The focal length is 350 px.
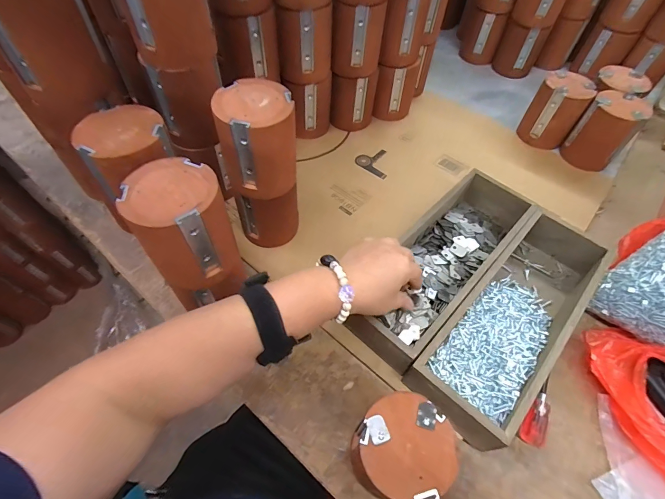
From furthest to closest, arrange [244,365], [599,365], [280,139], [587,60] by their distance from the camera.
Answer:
[587,60] → [599,365] → [280,139] → [244,365]

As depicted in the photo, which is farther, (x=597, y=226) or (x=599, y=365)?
(x=597, y=226)

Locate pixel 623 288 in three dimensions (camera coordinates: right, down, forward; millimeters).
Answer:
(341, 46, 408)

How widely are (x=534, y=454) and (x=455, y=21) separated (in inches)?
33.30

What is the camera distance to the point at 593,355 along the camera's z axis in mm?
383

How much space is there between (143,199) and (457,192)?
0.37 metres

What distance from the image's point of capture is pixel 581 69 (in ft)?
2.29

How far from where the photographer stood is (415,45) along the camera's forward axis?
538 millimetres

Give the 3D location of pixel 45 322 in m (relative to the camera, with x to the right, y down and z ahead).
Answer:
(-0.771, 0.197, 0.934)

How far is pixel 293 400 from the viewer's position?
37.8 cm

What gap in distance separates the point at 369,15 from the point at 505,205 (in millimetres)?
314

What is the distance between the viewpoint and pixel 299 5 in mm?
429

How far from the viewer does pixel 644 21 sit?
0.61 metres

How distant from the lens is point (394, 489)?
0.842 ft

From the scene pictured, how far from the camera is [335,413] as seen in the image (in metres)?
0.37

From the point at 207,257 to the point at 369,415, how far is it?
0.645ft

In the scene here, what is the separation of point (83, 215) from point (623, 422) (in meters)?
0.71

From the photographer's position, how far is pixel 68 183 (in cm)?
51.0

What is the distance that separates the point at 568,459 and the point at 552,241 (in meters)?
0.25

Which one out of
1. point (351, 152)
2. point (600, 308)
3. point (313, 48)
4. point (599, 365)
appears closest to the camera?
point (599, 365)

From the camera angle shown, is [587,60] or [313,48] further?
[587,60]

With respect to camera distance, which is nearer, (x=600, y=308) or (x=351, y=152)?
(x=600, y=308)

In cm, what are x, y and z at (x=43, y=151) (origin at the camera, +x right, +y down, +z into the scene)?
(-45.3, -15.4, 54.5)
